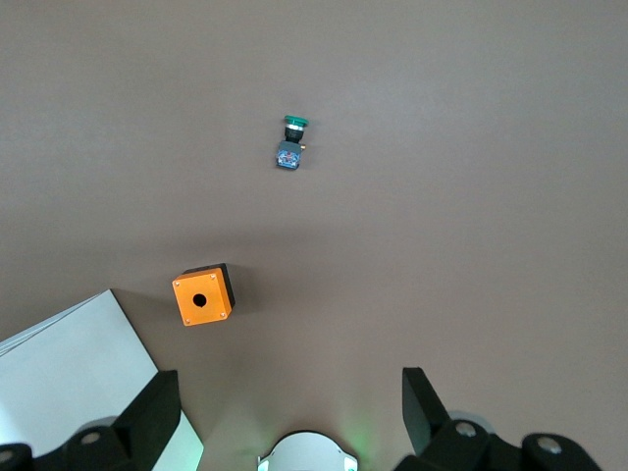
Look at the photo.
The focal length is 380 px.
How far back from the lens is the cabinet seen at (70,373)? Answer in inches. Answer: 19.7 in
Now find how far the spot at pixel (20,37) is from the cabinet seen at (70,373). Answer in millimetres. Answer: 513 mm
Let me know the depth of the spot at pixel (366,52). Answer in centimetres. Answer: 57.9 cm
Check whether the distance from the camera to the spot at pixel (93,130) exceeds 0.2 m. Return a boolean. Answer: true
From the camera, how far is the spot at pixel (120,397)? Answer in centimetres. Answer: 56.9 cm
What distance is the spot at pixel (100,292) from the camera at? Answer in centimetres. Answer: 66.4 cm
